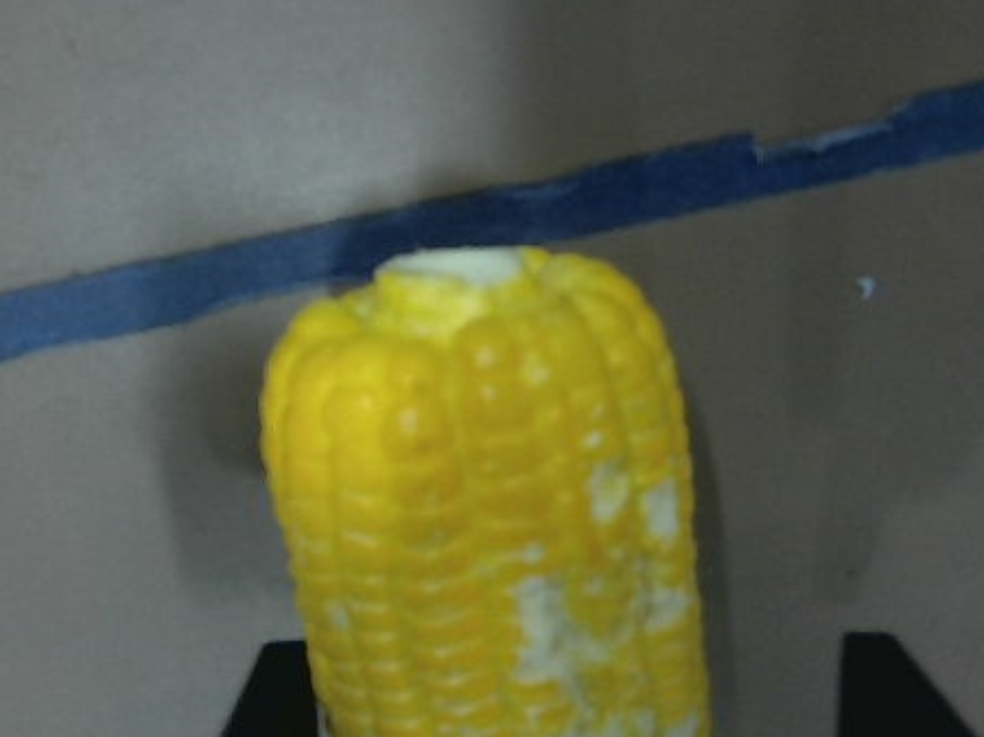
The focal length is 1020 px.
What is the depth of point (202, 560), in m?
0.170
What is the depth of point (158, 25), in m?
0.142
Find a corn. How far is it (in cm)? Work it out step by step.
Position in the image: (488, 525)
Endpoints: (291, 562), (695, 532)
Apparent size = sqrt((695 - 291)^2 + (562 - 532)^2) = 405 px
Actual size ≈ 5.0 cm
Distance = focal length * actual size / apparent size = 1020 * 5.0 / 405 = 12.6 cm
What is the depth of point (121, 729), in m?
0.181
